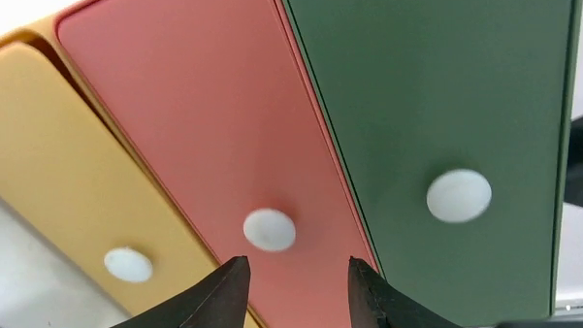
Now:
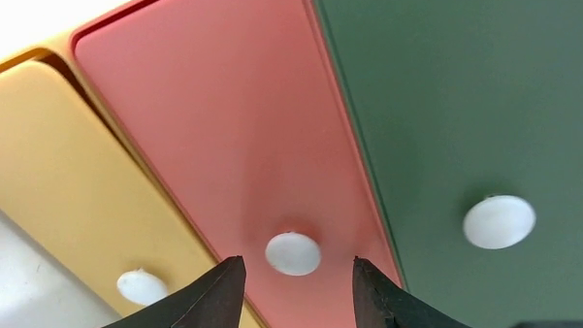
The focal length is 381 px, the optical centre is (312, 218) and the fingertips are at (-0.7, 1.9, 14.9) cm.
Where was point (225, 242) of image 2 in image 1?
[209, 224]
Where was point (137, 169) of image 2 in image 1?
[124, 153]
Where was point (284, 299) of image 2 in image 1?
[264, 276]
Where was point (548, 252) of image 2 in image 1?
[507, 226]
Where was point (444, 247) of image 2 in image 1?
[411, 221]
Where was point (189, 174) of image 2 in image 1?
[172, 156]
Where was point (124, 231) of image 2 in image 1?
[111, 210]
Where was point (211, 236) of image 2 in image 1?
[196, 219]
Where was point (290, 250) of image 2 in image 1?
[266, 226]
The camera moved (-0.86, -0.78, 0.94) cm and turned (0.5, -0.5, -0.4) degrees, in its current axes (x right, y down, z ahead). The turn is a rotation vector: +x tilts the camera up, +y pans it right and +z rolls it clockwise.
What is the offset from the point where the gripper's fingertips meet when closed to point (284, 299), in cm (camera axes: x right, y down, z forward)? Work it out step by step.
In image 1: (264, 276)
Lens distortion: small
Without the rotation = (264, 276) rotated by (-0.5, 0.5, 0.4) degrees = (267, 279)
Parallax in y = 279 - 299 = -20 px
Pixels from centre = 279 - 218 = 61 px
Depth = (focal length × move down - pixels from centre × move ahead) / parallax = (381 × (-0.78) - 61 × 0.94) / (-20) = (-297.18 - 57.34) / (-20) = -354.52 / (-20) = 17.7 cm
Right of the camera = (x - centre x) × depth / focal length = (284 - 312) × 17.7 / 381 = -1.3 cm
Down from the camera = (y - centre y) × depth / focal length = (299 - 218) × 17.7 / 381 = 3.8 cm
From the fingertips = (right, down, depth) - fingertips = (-1.3, 3.8, 17.7) - (-0.7, 1.9, 14.9) = (-0.6, 1.9, 2.8) cm
Between the fingers? no
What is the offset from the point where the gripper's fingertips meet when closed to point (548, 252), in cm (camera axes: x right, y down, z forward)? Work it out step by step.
In image 1: (507, 226)
Lens distortion: small
Without the rotation = (507, 226) rotated by (-0.5, 0.5, 0.4) degrees = (511, 231)
Parallax in x = 511 - 548 = -37 px
Pixels from centre = 511 - 312 = 199 px
Depth = (focal length × move right - pixels from centre × move ahead) / parallax = (381 × (-0.86) - 199 × 0.94) / (-37) = (-327.66 - 187.06) / (-37) = -514.72 / (-37) = 13.9 cm
Right of the camera = (x - centre x) × depth / focal length = (548 - 312) × 13.9 / 381 = 8.6 cm
Down from the camera = (y - centre y) × depth / focal length = (252 - 218) × 13.9 / 381 = 1.2 cm
From the fingertips = (right, down, depth) - fingertips = (8.6, 1.2, 13.9) - (-0.7, 1.9, 14.9) = (9.3, -0.7, -1.0) cm
Between the fingers? no
